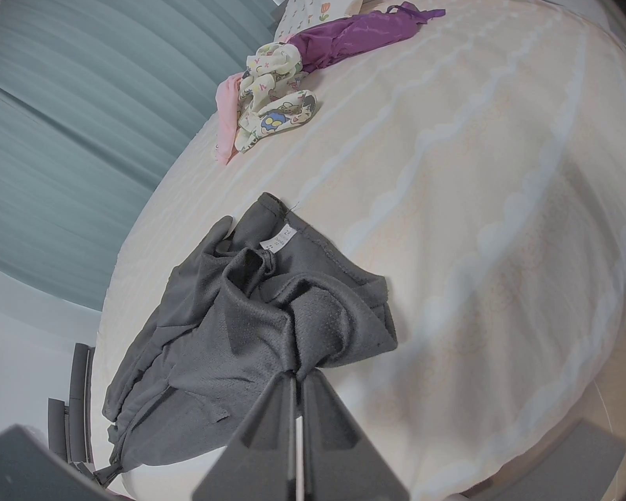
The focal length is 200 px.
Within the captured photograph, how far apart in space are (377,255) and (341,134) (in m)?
0.148

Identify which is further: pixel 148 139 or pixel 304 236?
pixel 148 139

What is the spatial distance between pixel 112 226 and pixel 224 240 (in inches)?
75.50

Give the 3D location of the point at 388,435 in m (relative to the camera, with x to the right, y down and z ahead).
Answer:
(0.039, 0.089, 0.074)

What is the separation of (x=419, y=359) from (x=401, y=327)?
0.060 feet

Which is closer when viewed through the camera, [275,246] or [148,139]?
[275,246]

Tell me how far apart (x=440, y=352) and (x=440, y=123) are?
166 millimetres

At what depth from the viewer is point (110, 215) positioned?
1176 mm

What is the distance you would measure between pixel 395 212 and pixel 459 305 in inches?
2.73

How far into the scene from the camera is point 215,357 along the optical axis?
123mm

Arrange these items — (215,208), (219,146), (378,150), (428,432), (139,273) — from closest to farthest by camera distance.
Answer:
(428,432) < (378,150) < (215,208) < (219,146) < (139,273)

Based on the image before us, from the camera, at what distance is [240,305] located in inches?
3.94

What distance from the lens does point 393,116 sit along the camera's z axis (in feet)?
0.559

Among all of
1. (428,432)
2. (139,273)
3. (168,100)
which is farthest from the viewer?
(168,100)

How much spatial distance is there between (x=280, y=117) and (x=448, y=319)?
0.315 m

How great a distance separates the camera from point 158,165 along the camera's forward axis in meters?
1.208

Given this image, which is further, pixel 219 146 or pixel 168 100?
pixel 168 100

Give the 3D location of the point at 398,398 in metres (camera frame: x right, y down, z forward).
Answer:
(0.043, 0.070, 0.081)

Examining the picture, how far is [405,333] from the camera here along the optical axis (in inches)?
3.68

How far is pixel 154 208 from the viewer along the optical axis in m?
0.693

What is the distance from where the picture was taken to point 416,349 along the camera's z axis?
87mm

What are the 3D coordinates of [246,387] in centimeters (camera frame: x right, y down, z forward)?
(-4.0, 8.5, 10.6)

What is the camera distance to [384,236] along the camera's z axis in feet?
0.417
